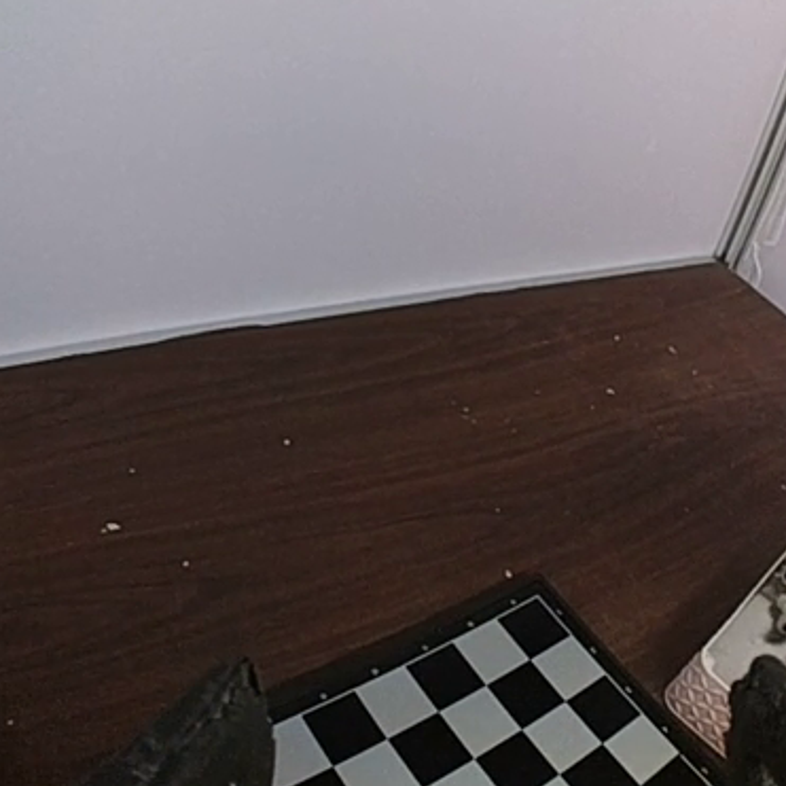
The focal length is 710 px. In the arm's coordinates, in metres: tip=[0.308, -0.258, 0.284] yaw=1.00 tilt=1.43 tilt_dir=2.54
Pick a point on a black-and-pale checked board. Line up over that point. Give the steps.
Black-and-pale checked board: at (486, 712)
Where the gripper would land: below the picture
Error right in the picture: about 0.047 m
Error up in the picture: about 0.124 m
Picture right, in the arm's axes = (cos(yaw), sin(yaw)) = (cos(1.00), sin(1.00)) = (0.540, 0.841)
Picture up, in the arm's axes = (-sin(yaw), cos(yaw)) = (-0.841, 0.540)
Move = error right * picture right + error up * picture up = 0.047 * (0.540, 0.841) + 0.124 * (-0.841, 0.540) = (-0.079, 0.106) m
New position = tip + move = (0.308, -0.258) + (-0.079, 0.106) = (0.229, -0.152) m
Distance to move = sqrt((-0.079)^2 + 0.106^2) = 0.132 m
Already lined up (within 0.02 m)? 0.132 >= 0.02, so no
